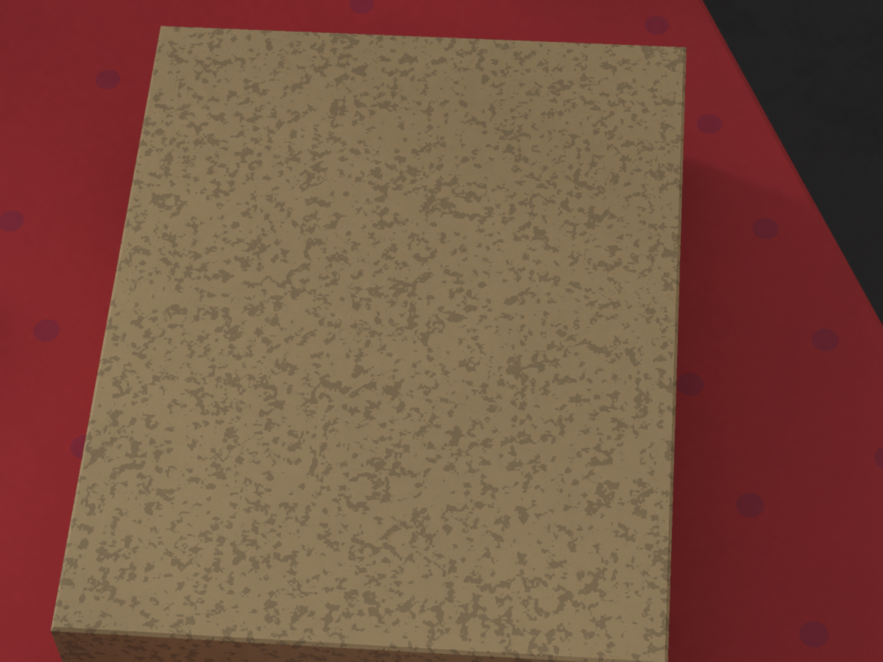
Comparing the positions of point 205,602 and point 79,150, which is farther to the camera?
point 79,150

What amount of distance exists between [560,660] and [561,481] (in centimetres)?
4.8

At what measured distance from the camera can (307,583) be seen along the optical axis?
58.1cm

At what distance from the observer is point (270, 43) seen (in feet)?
2.205

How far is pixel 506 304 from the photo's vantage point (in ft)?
2.042

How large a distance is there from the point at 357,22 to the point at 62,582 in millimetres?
231

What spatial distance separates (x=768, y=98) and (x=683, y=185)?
0.799m

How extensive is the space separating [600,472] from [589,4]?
19.9 cm

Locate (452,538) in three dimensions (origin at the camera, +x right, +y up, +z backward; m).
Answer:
(0.003, -0.050, -0.586)

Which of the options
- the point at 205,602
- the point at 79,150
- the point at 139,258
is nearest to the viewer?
the point at 205,602

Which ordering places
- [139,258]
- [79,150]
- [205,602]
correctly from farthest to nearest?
[79,150] → [139,258] → [205,602]

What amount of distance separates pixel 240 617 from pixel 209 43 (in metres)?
0.178

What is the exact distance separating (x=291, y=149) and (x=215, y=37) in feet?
0.150

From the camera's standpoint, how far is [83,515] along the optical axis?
1.945ft

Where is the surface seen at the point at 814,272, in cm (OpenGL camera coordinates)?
(10.6, 1.7, -68.5)

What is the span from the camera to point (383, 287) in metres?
0.626

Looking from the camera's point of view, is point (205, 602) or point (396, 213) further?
point (396, 213)

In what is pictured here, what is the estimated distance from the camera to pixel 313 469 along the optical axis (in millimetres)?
598

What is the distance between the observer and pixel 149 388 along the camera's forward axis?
0.612 meters

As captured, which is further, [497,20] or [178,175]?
[497,20]

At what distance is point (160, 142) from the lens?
655 mm

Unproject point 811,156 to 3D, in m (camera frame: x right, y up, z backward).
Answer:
(0.224, 0.106, -1.460)

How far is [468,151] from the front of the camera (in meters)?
0.650
